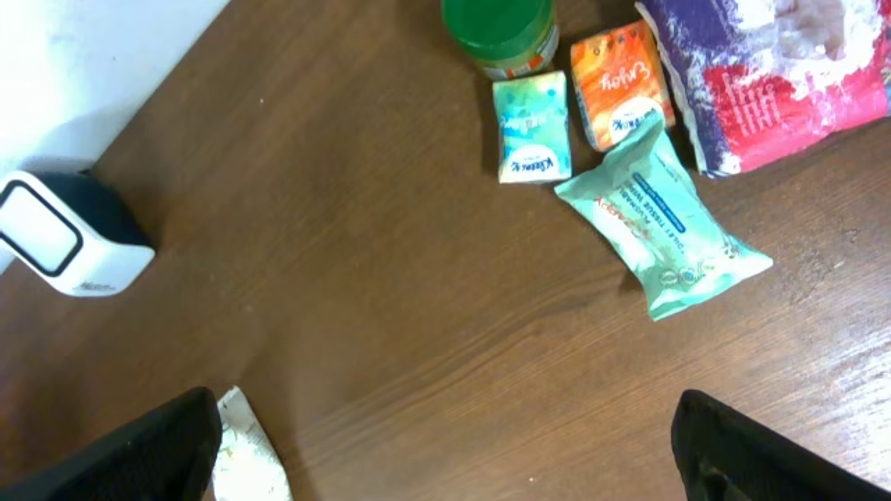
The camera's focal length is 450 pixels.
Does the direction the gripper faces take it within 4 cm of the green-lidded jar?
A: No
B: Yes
A
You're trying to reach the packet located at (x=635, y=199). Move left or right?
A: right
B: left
A
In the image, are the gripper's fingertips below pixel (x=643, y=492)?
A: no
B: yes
A
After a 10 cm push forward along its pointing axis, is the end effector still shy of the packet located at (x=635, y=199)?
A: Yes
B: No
A
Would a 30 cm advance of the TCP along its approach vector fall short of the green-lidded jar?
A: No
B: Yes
A
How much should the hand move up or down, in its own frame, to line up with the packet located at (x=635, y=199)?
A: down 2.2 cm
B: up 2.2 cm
A
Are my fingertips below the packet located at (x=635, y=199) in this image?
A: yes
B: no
A
